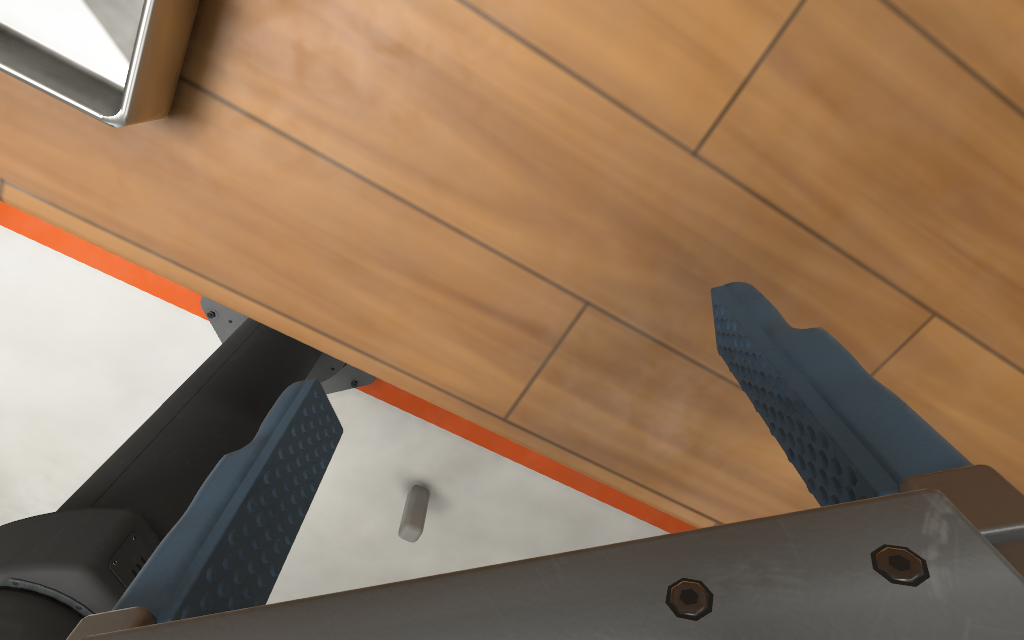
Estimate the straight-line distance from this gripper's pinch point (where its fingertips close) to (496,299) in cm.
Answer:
23.9

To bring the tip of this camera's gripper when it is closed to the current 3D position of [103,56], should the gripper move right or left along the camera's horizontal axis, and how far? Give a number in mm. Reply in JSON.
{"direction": "left", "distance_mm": 239}

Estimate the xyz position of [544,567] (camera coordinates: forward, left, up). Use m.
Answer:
(0.064, -0.004, -0.029)

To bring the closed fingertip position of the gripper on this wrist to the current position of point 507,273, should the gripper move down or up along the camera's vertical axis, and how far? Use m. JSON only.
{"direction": "up", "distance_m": 0.045}

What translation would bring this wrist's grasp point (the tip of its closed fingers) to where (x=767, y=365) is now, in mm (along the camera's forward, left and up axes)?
(-43, -52, 3)

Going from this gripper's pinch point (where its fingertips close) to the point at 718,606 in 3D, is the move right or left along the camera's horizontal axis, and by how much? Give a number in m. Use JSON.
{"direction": "right", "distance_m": 0.020}

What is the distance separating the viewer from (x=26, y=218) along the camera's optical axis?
123.5cm

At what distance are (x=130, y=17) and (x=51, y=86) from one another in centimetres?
5.9

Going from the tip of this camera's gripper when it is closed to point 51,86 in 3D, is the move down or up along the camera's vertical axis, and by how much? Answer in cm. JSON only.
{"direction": "up", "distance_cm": 13.7}

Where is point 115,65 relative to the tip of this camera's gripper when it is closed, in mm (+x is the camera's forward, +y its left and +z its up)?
(166, 234, 162)

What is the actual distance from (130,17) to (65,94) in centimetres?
5.9

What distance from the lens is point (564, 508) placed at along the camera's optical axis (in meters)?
1.64

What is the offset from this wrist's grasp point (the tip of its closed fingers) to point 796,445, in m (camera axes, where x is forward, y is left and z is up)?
(-0.051, -0.053, -0.011)

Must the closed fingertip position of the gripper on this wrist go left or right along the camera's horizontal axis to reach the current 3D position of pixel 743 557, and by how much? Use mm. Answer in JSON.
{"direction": "right", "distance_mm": 24}

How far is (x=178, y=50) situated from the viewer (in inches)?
12.18

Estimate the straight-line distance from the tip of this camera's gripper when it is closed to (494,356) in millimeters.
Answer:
260

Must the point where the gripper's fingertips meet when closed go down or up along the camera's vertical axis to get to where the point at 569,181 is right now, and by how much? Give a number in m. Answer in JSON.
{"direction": "up", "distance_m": 0.102}

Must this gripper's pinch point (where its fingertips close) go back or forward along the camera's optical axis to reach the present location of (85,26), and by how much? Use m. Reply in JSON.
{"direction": "forward", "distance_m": 0.157}

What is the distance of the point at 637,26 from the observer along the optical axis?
314 mm

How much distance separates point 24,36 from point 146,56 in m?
0.10
